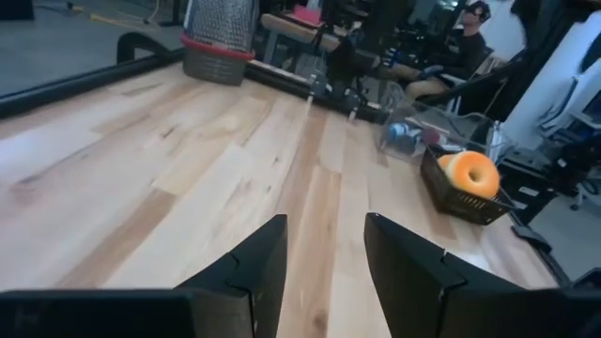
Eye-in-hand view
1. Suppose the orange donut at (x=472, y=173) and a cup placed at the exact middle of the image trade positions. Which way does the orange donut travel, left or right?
left
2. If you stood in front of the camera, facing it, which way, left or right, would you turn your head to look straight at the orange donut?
left
